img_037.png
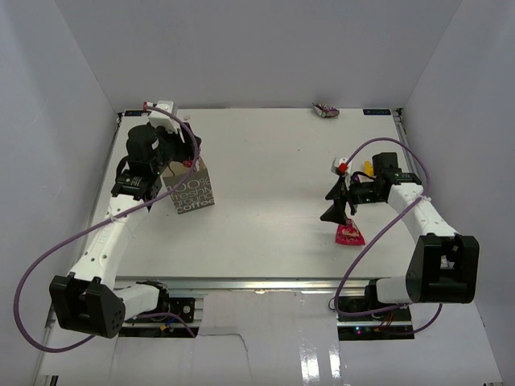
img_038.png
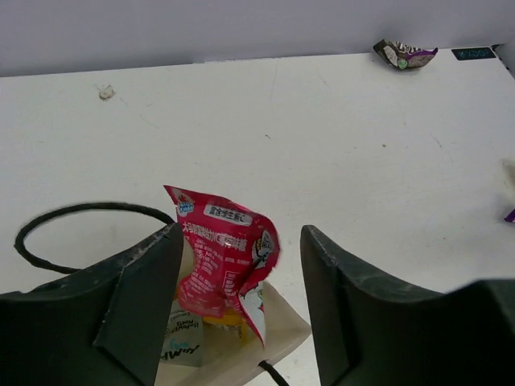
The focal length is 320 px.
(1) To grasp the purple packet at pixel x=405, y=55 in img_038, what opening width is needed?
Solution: 5.0 cm
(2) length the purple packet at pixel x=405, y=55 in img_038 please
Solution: 10.4 cm
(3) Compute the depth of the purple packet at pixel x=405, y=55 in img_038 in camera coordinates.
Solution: 60.5 cm
